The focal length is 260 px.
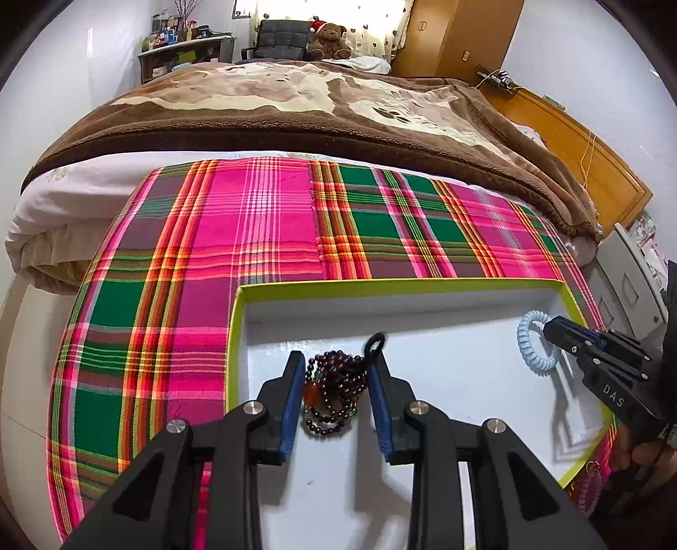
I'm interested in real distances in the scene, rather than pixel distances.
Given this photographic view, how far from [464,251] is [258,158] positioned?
0.740 ft

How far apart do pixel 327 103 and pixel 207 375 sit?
727 millimetres

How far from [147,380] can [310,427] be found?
0.301 ft

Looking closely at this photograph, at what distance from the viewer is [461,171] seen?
396mm

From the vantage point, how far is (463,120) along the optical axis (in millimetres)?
935

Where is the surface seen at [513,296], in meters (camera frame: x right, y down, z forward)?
(0.144, 0.004, 0.174)

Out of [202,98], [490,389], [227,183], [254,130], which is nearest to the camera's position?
[490,389]

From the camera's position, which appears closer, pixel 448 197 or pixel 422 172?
pixel 448 197

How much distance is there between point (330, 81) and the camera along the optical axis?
32.79 inches

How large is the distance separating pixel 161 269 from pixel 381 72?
2.331 m

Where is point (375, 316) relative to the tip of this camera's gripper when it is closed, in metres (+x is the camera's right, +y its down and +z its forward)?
(0.025, -0.020, 0.024)

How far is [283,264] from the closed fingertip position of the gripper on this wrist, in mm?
74

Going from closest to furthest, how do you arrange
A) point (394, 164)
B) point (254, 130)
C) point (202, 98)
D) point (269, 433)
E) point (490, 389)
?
point (269, 433), point (490, 389), point (254, 130), point (394, 164), point (202, 98)

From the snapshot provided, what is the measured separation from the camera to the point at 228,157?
0.313m

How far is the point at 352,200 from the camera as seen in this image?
22.5 centimetres

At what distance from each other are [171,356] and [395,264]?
16.2 centimetres

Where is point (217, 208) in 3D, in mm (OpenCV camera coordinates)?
(-96, -67, 190)

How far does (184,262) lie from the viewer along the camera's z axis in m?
0.157

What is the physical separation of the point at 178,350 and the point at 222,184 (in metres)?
0.157

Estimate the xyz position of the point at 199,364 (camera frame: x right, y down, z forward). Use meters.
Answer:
(-0.072, 0.039, 0.123)

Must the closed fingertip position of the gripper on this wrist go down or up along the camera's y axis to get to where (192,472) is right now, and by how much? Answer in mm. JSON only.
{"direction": "down", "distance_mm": 18}

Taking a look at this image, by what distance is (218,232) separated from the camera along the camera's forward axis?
177 mm

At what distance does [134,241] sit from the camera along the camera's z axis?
0.155 m

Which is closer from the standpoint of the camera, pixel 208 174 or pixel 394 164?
pixel 208 174

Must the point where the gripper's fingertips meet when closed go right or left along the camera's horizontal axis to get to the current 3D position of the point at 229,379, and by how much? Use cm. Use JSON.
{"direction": "left", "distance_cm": 4.1}

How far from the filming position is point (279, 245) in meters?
0.180

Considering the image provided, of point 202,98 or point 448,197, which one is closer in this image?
point 448,197
